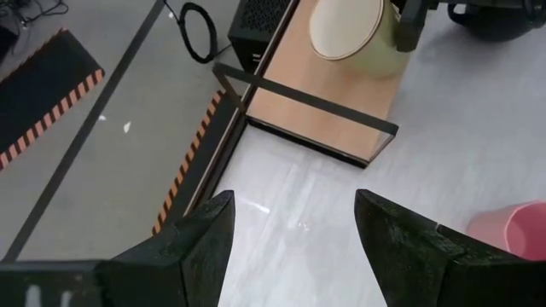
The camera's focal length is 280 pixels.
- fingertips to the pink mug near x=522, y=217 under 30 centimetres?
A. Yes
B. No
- B. No
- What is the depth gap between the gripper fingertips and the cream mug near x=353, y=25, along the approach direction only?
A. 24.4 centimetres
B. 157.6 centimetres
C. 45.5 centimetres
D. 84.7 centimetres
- A. 24.4 centimetres
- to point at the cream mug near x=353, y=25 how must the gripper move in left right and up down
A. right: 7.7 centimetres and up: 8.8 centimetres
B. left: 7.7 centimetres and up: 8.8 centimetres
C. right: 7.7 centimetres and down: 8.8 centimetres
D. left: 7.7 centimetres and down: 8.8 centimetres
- A. right: 7.7 centimetres and up: 8.8 centimetres
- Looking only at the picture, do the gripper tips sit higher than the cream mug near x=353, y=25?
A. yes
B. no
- B. no
